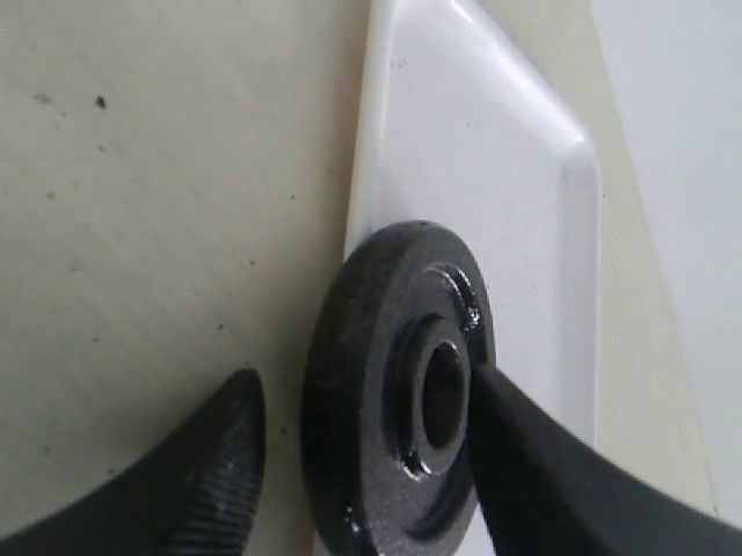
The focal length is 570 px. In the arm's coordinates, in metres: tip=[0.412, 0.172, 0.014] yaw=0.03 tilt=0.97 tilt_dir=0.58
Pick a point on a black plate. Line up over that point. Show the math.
Black plate: pixel (349, 440)
Going straight down, the gripper lands at: (366, 404)
Error right in the image ≈ -0.005 m
Error up in the image ≈ -0.007 m
Image right, in the arm's axes = (cos(yaw), sin(yaw)) = (cos(0.03), sin(0.03)) = (1.000, 0.030)
Image up, in the arm's axes = (-sin(yaw), cos(yaw)) = (-0.030, 1.000)
Move = error right × image right + error up × image up = -0.005 × (1.000, 0.030) + (-0.007) × (-0.030, 1.000) = (-0.005, -0.007) m
Target = tip + move = (0.412, 0.172) + (-0.005, -0.007) = (0.407, 0.165) m
Distance to move = √((-0.005)² + (-0.007)²) = 0.009 m
Lined up to begin with (within 0.02 m)? 0.009 < 0.02, so yes
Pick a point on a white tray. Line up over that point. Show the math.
White tray: pixel (487, 174)
Going straight down, the gripper lands at: (366, 404)
Error right in the image ≈ 0.104 m
Error up in the image ≈ 0.072 m
Image right, in the arm's axes = (cos(yaw), sin(yaw)) = (cos(0.03), sin(0.03)) = (1.000, 0.030)
Image up, in the arm's axes = (-sin(yaw), cos(yaw)) = (-0.030, 1.000)
Move = error right × image right + error up × image up = 0.104 × (1.000, 0.030) + 0.072 × (-0.030, 1.000) = (0.102, 0.075) m
Target = tip + move = (0.412, 0.172) + (0.102, 0.075) = (0.514, 0.247) m
Distance to move = √(0.102² + 0.075²) = 0.127 m
Lined up to begin with (within 0.02 m)? 0.127 ≥ 0.02, so no
